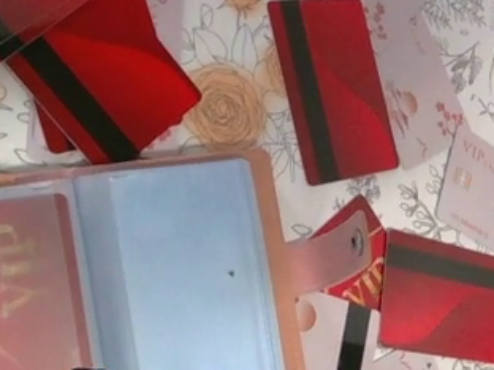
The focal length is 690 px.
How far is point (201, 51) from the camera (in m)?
0.286
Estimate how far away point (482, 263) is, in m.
0.348
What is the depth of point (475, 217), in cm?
35.2
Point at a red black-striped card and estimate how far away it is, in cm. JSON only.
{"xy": [323, 41], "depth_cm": 31.9}
